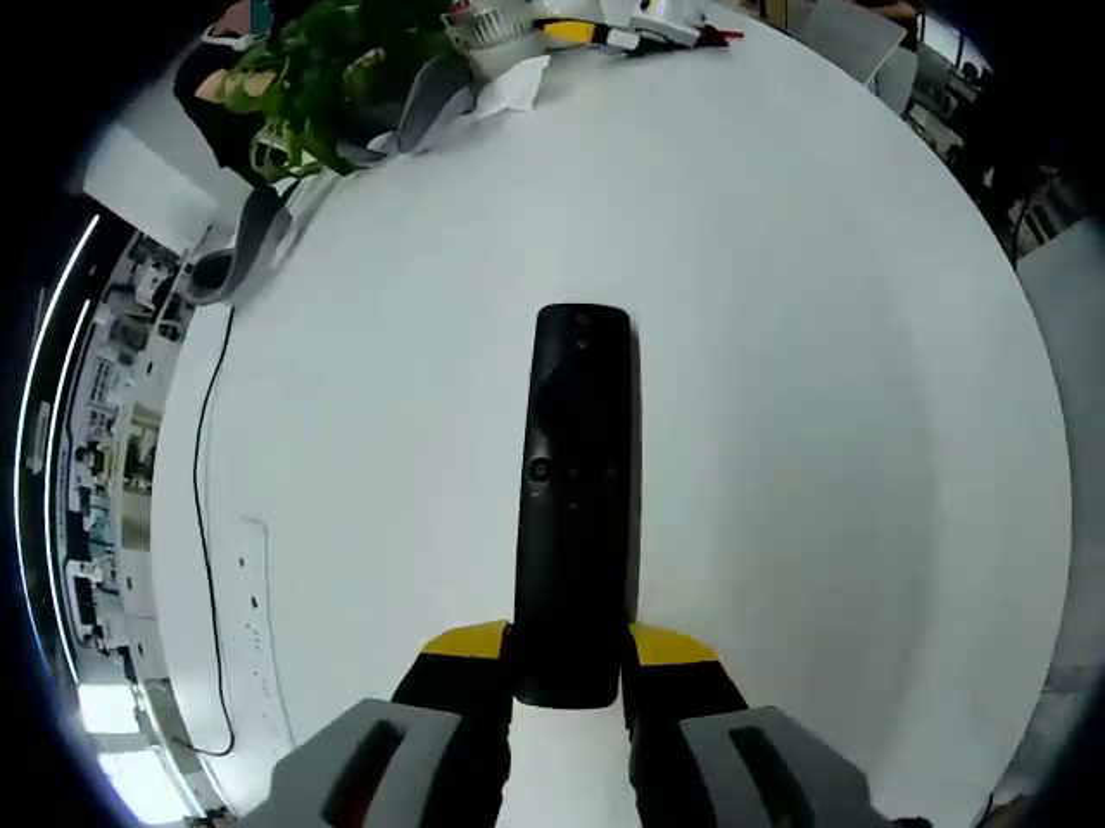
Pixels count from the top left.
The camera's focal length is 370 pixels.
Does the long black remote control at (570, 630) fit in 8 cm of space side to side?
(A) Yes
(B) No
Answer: A
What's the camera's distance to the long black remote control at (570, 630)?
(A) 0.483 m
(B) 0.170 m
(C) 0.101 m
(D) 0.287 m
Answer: C
